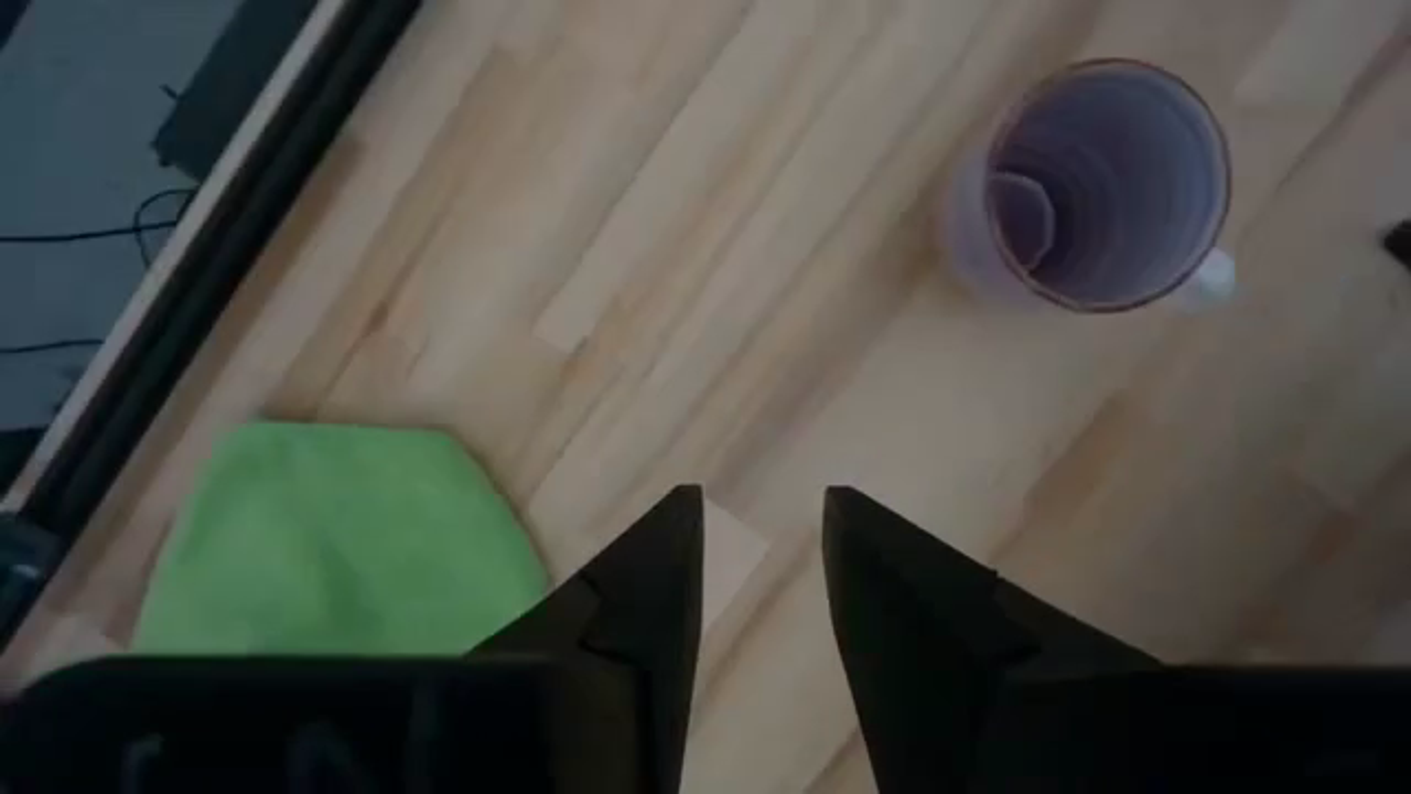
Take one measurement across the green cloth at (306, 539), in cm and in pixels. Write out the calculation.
True size ≈ 17.9 cm
Edges: (170, 539), (528, 539)
Size in pixels = 528 - 170 = 358 px
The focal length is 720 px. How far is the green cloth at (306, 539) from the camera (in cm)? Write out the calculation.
Depth = focal length * true size / size in pixels = 720 * 17.9 / 358 = 36.0 cm
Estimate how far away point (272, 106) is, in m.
0.332
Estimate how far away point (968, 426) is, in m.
0.358
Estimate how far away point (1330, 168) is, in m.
0.348
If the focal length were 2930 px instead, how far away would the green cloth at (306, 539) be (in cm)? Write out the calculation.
Depth = focal length * true size / size in pixels = 2930 * 17.9 / 358 = 146.5 cm
